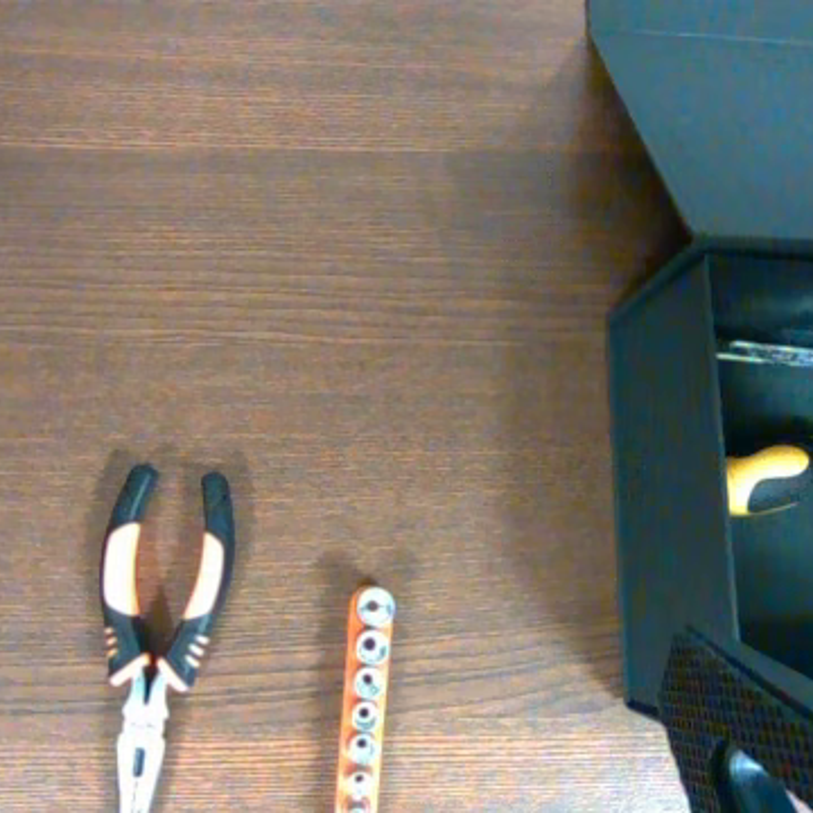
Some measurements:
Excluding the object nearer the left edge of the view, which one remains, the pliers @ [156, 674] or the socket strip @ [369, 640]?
the socket strip
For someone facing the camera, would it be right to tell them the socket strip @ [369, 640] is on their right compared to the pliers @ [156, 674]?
no
